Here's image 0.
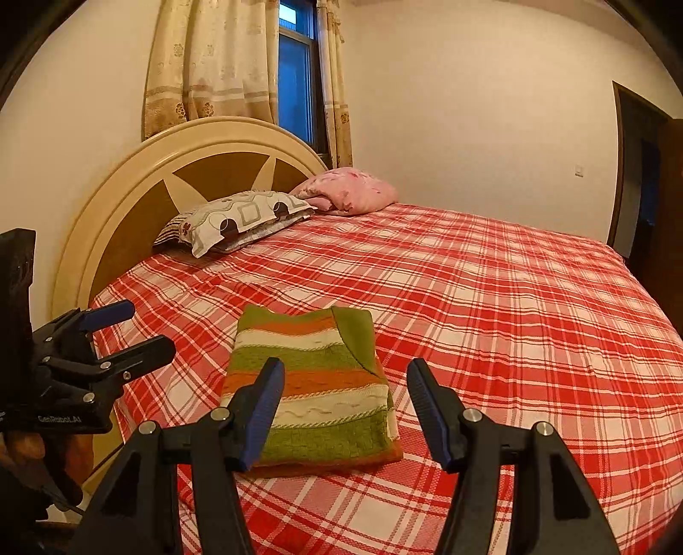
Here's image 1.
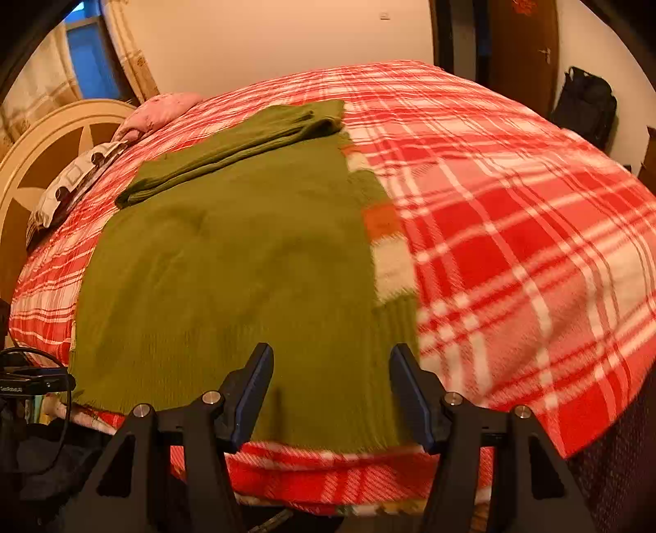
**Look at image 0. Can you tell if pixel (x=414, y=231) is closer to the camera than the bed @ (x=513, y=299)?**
no

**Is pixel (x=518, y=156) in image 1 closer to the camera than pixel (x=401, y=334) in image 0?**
yes

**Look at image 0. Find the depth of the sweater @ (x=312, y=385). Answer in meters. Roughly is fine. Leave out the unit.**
0.29

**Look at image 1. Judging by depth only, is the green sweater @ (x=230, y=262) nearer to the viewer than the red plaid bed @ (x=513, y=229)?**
no

